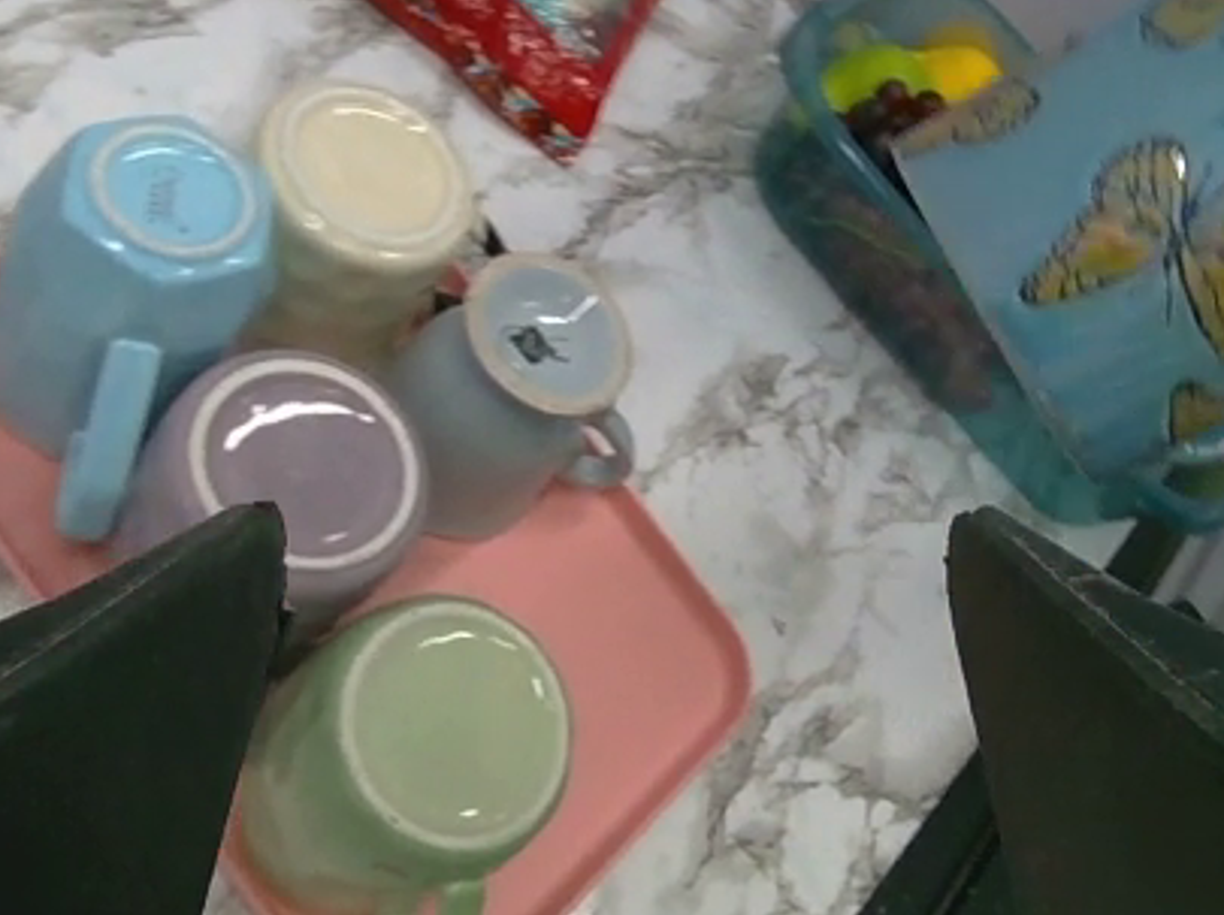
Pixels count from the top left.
Input: Would the blue glazed mug at (140, 267) make it through a 50 millimetres-wide passage?
Output: nope
Input: Which of the two, the pink tray at (648, 653) or the blue glazed mug at (140, 267), is further from the camera?
Output: the pink tray
Input: Find the distance between the pale green mug at (406, 765) and the camera. No need to be exact. Spell it out.
Output: three hundred twenty-six millimetres
